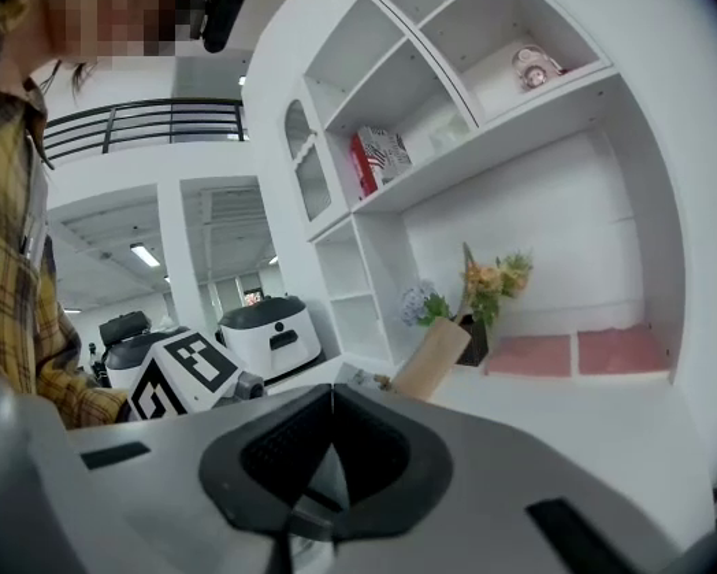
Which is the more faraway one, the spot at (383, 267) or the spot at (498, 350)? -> spot at (383, 267)
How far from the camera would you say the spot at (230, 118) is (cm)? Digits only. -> 175.9
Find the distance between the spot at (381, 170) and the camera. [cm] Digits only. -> 55.6
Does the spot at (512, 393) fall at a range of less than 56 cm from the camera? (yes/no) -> Yes.
